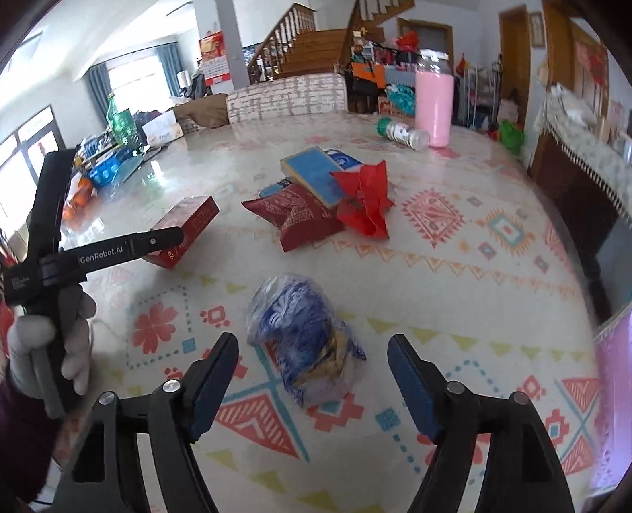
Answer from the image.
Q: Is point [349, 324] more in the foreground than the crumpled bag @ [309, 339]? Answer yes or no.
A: No
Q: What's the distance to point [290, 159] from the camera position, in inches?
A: Somewhere near 10.3 inches.
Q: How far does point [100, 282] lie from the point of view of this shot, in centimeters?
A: Close to 23.0 centimeters.
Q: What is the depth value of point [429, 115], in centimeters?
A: Maybe 34.5 centimeters.
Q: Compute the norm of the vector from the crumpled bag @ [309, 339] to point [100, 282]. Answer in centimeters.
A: About 30.0 centimeters apart.
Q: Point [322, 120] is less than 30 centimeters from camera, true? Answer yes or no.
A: No
